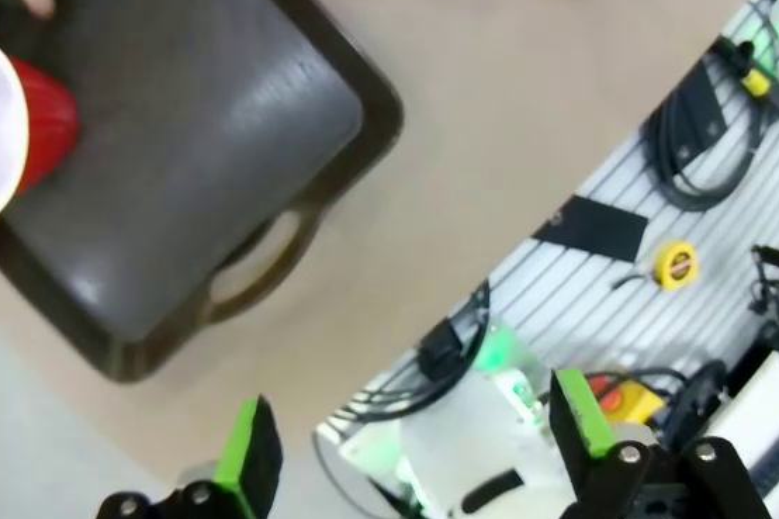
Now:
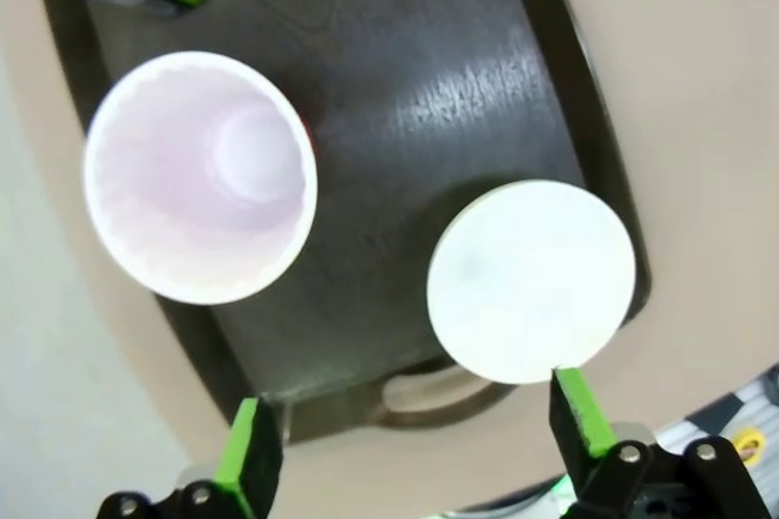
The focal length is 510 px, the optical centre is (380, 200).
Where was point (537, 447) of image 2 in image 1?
[393, 304]
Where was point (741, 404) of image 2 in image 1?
[646, 220]
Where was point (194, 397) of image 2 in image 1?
[68, 362]
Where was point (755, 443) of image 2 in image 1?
[685, 256]
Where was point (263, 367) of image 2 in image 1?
[106, 308]
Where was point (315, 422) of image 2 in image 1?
[161, 341]
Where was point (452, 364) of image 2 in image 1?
[257, 242]
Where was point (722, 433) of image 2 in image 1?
[643, 257]
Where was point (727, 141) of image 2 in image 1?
out of view
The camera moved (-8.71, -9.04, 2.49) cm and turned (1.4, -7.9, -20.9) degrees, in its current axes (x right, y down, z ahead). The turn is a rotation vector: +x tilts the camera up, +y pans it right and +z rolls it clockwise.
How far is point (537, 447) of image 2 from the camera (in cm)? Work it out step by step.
In image 1: (393, 304)
Lens distortion: too large to triangulate
Estimated depth ~ 33.3 cm
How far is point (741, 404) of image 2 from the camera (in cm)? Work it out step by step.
In image 1: (646, 220)
Lens distortion: too large to triangulate
Estimated depth ~ 48.0 cm
